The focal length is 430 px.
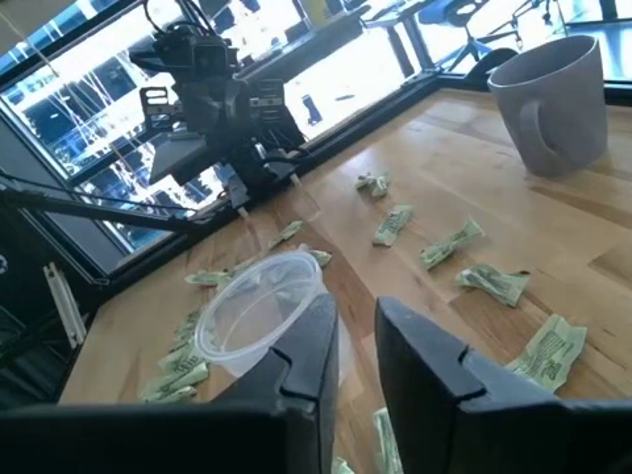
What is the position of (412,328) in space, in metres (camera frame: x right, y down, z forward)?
(0.019, 0.018, 0.085)

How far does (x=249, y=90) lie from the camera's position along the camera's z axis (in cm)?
57.2

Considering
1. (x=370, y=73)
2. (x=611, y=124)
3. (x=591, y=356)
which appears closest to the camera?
(x=591, y=356)

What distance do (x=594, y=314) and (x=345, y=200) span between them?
35.6 centimetres

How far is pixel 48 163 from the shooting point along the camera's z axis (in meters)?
2.395

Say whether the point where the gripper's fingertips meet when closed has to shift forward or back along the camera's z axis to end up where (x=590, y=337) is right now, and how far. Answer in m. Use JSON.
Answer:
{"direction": "forward", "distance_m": 0.143}

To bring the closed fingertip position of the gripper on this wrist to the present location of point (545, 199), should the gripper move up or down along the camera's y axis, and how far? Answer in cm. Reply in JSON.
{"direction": "up", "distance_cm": 5.2}

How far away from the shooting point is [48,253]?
67.9 centimetres

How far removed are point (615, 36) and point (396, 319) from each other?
323.8cm

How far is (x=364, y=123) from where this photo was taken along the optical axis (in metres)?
0.741

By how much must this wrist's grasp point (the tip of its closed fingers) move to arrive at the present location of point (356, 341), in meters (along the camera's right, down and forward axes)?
(0.021, 0.067, 0.241)

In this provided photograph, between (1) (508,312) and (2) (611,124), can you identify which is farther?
(2) (611,124)

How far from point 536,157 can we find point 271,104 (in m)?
0.345

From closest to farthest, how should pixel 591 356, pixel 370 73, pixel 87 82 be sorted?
pixel 591 356 → pixel 87 82 → pixel 370 73

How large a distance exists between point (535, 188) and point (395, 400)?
1.206 ft

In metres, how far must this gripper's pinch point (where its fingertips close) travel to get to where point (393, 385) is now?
0.025

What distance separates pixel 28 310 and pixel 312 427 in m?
0.860

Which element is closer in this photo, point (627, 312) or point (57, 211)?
point (627, 312)

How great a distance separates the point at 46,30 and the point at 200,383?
8.451ft

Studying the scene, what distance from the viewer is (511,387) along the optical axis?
0.061 m

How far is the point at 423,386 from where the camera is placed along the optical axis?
0.070 meters

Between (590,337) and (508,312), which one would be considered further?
(508,312)

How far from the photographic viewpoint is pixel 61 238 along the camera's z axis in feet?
2.315

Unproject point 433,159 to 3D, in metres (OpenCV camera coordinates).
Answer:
(0.150, -0.098, 0.541)

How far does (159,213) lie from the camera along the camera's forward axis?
0.736 metres

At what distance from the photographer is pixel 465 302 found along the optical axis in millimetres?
325

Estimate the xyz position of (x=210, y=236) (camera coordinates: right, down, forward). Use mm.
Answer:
(-182, -1, 737)
